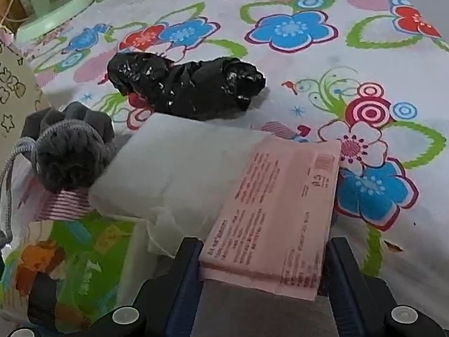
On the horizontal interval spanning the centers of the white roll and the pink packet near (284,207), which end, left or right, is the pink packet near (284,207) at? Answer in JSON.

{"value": "right"}

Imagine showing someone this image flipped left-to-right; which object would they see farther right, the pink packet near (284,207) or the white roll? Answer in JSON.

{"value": "the white roll"}

